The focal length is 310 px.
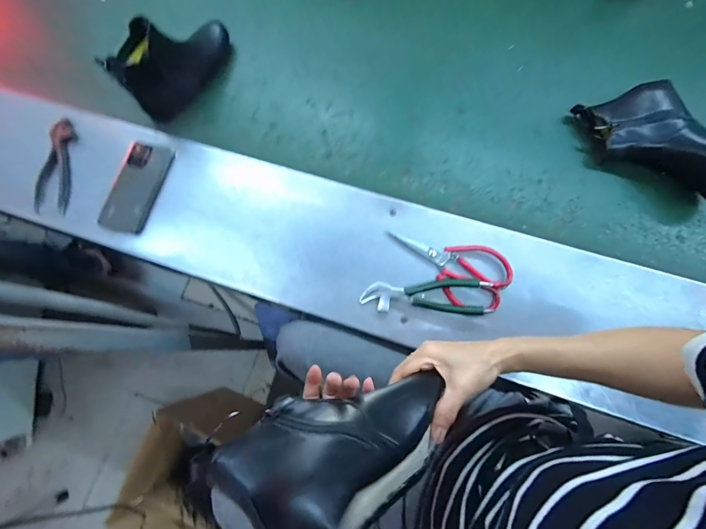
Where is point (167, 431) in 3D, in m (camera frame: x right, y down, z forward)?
(-0.519, 0.468, 0.861)

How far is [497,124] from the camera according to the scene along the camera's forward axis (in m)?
0.586

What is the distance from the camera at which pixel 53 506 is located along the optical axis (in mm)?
1112

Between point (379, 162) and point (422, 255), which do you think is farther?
point (379, 162)

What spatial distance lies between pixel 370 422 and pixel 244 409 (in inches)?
39.42

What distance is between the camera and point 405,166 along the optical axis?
1.907 feet

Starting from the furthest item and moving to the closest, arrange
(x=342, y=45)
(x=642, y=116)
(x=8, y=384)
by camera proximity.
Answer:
(x=8, y=384), (x=342, y=45), (x=642, y=116)

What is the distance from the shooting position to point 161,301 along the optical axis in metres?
1.289

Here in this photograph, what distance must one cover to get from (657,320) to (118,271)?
5.022 ft

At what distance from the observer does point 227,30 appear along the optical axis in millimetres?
675

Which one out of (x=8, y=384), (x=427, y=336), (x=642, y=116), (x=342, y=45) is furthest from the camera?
(x=8, y=384)

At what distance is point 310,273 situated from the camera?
513 mm

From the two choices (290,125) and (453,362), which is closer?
(453,362)

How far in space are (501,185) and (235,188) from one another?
478 mm

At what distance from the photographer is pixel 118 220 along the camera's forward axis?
1.748 ft

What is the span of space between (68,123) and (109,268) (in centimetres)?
72.2

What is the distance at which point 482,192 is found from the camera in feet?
1.835

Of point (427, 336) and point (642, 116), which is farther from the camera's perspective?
point (642, 116)

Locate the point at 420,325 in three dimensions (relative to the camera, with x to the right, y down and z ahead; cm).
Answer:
(10.7, 9.6, 48.4)

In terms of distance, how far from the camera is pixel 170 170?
562mm

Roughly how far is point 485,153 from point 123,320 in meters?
0.660

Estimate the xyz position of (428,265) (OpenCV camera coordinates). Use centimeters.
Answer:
(12.2, 0.2, 49.8)

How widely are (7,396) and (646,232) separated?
180.1cm
